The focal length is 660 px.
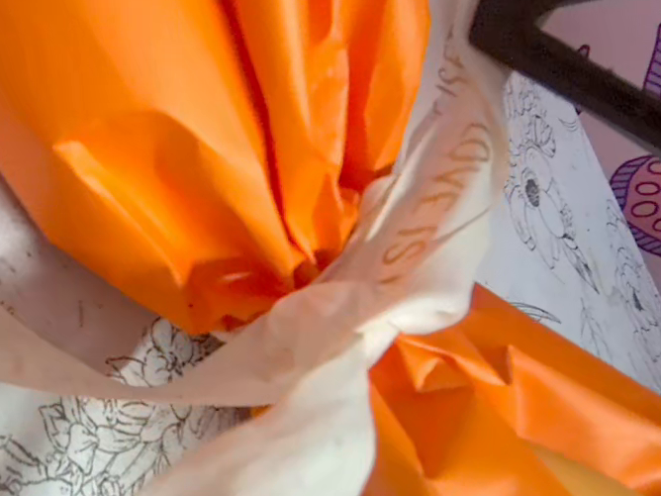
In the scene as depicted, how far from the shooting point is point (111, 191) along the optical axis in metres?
0.12

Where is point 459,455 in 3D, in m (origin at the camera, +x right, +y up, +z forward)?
(0.024, -0.040, 0.155)

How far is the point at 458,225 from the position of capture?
15.5 cm

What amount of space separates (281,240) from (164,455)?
5.6 cm

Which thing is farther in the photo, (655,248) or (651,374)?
(655,248)

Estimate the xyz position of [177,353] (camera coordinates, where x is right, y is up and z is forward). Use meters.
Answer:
(-0.037, -0.025, 0.167)

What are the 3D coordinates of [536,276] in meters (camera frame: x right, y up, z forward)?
(0.096, -0.016, 0.418)

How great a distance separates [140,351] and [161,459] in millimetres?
25

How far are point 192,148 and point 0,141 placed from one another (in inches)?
1.48

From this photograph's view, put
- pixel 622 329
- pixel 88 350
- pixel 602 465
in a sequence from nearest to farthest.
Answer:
pixel 88 350 < pixel 602 465 < pixel 622 329

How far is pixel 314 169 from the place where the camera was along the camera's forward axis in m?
0.14

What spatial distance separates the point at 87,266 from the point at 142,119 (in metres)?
0.04

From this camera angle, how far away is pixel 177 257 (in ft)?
0.44

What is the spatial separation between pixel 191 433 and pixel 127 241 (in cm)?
5.8

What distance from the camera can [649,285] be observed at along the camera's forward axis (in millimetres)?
614

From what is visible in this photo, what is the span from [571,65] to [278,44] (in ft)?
0.36

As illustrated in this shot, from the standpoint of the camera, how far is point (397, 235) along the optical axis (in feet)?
0.50

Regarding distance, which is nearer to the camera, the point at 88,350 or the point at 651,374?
the point at 88,350

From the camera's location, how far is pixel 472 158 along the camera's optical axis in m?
0.17

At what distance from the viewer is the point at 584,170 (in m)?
0.57

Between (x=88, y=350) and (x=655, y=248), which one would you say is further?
(x=655, y=248)

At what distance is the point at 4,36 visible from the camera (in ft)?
0.35

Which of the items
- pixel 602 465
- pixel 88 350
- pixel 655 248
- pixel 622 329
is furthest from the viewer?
pixel 655 248
